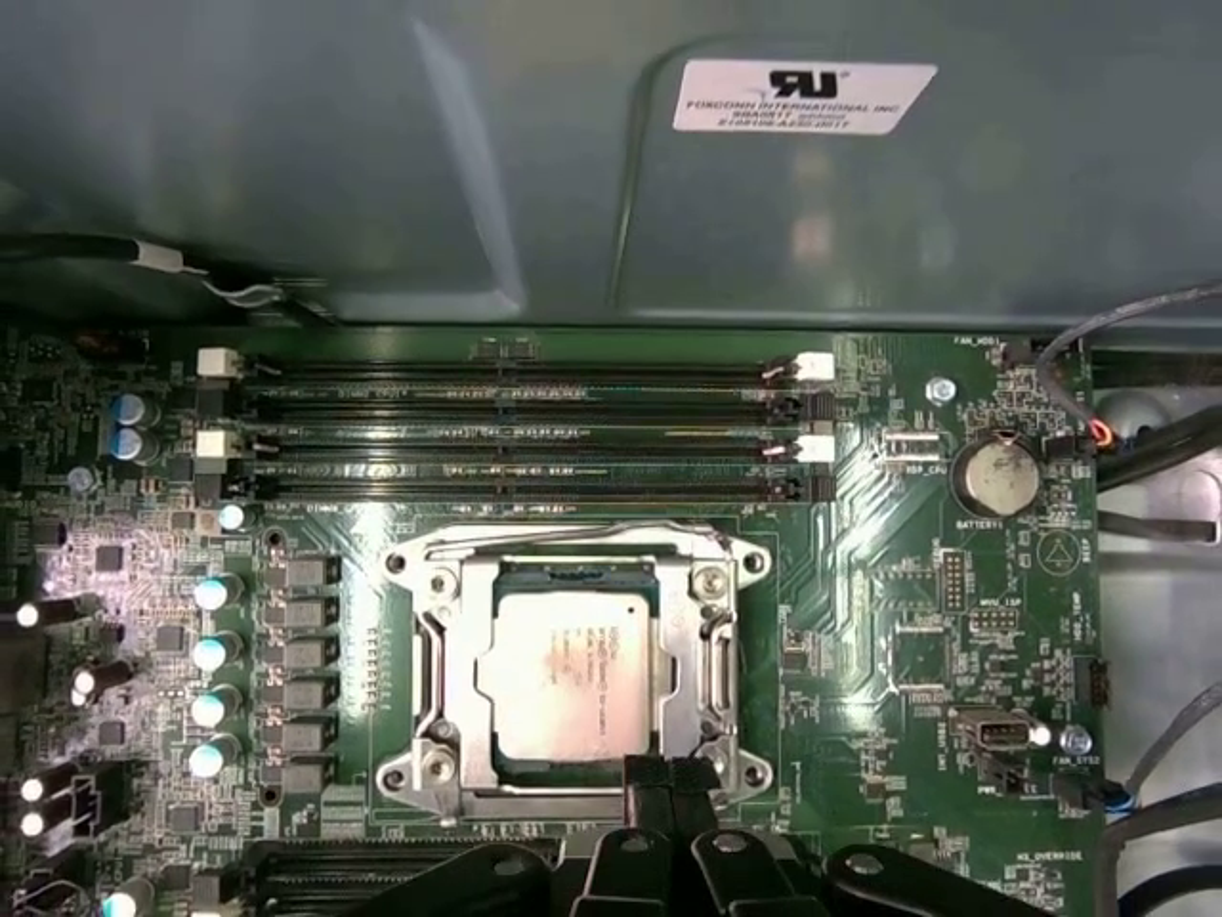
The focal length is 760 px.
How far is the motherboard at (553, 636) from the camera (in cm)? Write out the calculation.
Real size: about 13.5 cm
Edge pixels: (553, 331), (553, 849)
Size in the image = 849 - 331 = 518 px
Depth = focal length * real size / size in the image = 760 * 13.5 / 518 = 19.8 cm
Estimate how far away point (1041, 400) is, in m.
0.208
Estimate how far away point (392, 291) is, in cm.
19.0
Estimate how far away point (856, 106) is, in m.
0.096
